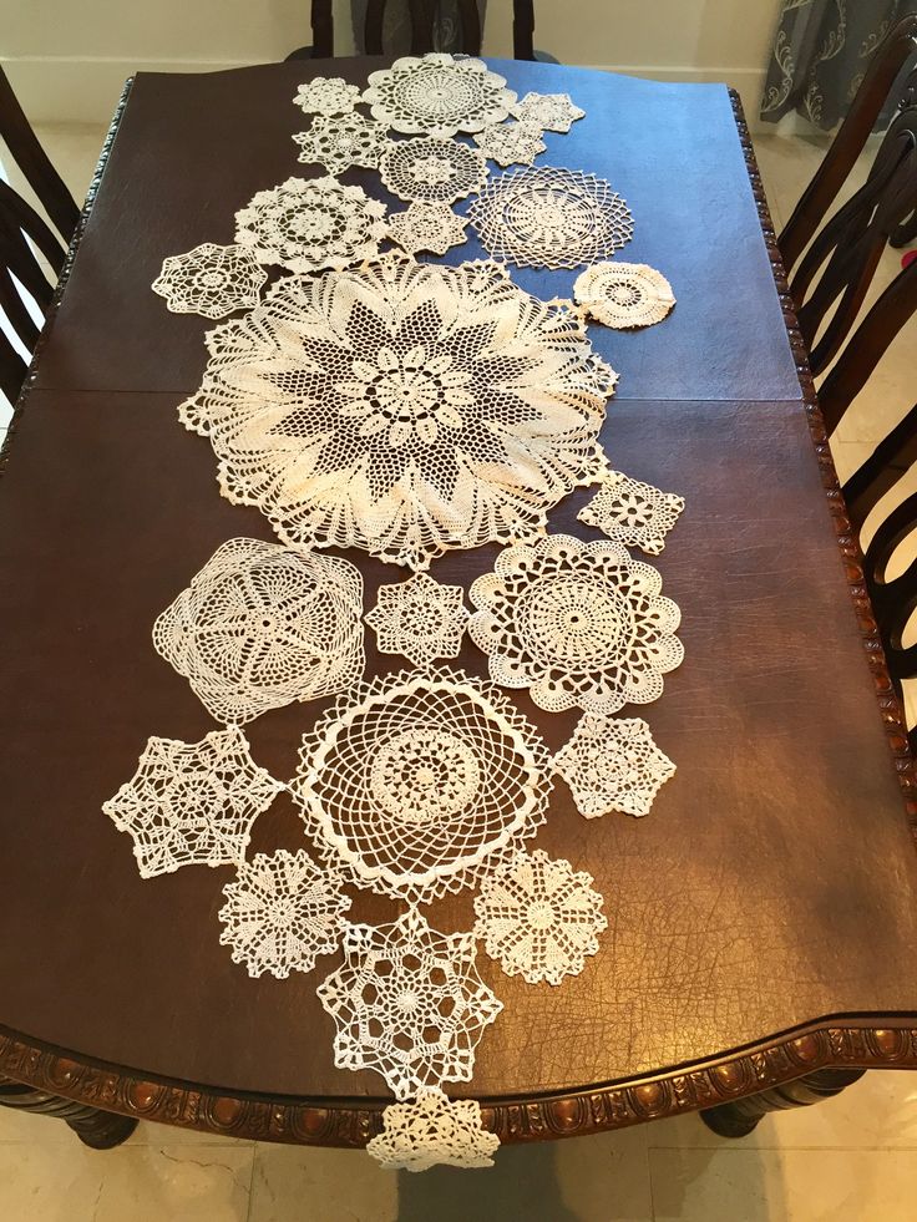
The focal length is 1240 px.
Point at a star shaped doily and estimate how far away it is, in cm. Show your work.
Position in the image: (409, 1003)
Edges: (371, 926), (441, 1083)
Size in pixels = √((441 - 371)² + (1083 - 926)²) = 172 px
Physical size ≈ 17.5 cm
Distance = focal length · physical size / size in pixels = 1240 · 17.5 / 172 = 126.2 cm
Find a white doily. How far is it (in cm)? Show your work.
Position in the image: (404, 410)
Edges: (180, 410), (602, 406)
Size in pixels = √((602 - 180)² + (410 - 406)²) = 422 px
Physical size ≈ 56.7 cm
Distance = focal length · physical size / size in pixels = 1240 · 56.7 / 422 = 166.6 cm
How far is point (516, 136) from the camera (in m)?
1.99
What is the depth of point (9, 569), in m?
1.51
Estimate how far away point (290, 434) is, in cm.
164.0
